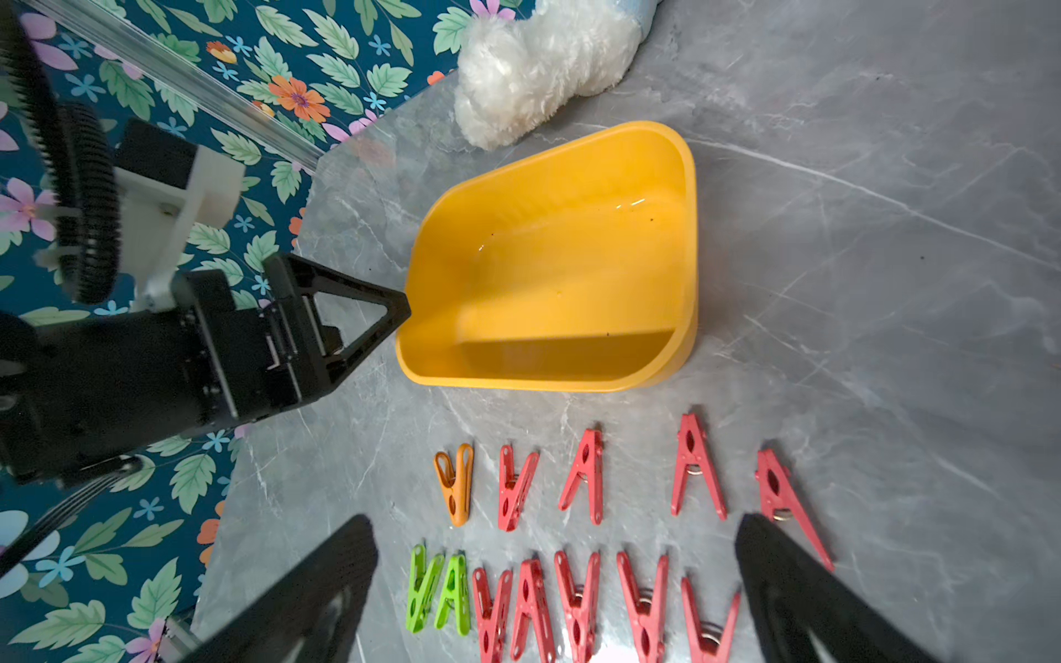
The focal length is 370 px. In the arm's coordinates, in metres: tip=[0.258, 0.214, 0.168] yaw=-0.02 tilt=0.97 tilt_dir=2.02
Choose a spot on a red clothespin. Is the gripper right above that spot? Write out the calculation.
Red clothespin: pixel (779, 498)
Spot straight below the gripper: (694, 502)
Offset right in the picture ≈ 0.045 m
Offset up in the picture ≈ 0.004 m
Picture right, in the arm's axes = (cos(yaw), sin(yaw)) = (cos(-0.02), sin(-0.02)) = (1.000, -0.020)
Picture up, in the arm's axes = (-sin(yaw), cos(yaw)) = (0.020, 1.000)
Move = offset right × picture right + offset up × picture up = 0.045 × (1.000, -0.020) + 0.004 × (0.020, 1.000) = (0.045, 0.003) m
New position = tip + move = (0.258, 0.214) + (0.045, 0.003) = (0.303, 0.217) m
Distance to move = √(0.045² + 0.003²) = 0.045 m
Lined up (within 0.02 m)? 0.045 ≥ 0.02, so no
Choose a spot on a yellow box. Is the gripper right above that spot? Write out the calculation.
Yellow box: pixel (550, 288)
Spot straight below the gripper: (694, 502)
Offset right in the picture ≈ -0.095 m
Offset up in the picture ≈ 0.152 m
Picture right, in the arm's axes = (cos(yaw), sin(yaw)) = (cos(-0.02), sin(-0.02)) = (1.000, -0.020)
Picture up, in the arm's axes = (-sin(yaw), cos(yaw)) = (0.020, 1.000)
Move = offset right × picture right + offset up × picture up = -0.095 × (1.000, -0.020) + 0.152 × (0.020, 1.000) = (-0.092, 0.154) m
New position = tip + move = (0.258, 0.214) + (-0.092, 0.154) = (0.166, 0.368) m
Distance to move = √((-0.092)² + 0.154²) = 0.179 m
Lined up (within 0.02 m)? 0.179 ≥ 0.02, so no
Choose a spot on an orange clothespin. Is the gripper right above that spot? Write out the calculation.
Orange clothespin: pixel (455, 482)
Spot straight below the gripper: (694, 502)
Offset right in the picture ≈ -0.184 m
Offset up in the picture ≈ 0.007 m
Picture right, in the arm's axes = (cos(yaw), sin(yaw)) = (cos(-0.02), sin(-0.02)) = (1.000, -0.020)
Picture up, in the arm's axes = (-sin(yaw), cos(yaw)) = (0.020, 1.000)
Move = offset right × picture right + offset up × picture up = -0.184 × (1.000, -0.020) + 0.007 × (0.020, 1.000) = (-0.184, 0.011) m
New position = tip + move = (0.258, 0.214) + (-0.184, 0.011) = (0.074, 0.225) m
Distance to move = √((-0.184)² + 0.011²) = 0.184 m
Lined up (within 0.02 m)? 0.184 ≥ 0.02, so no
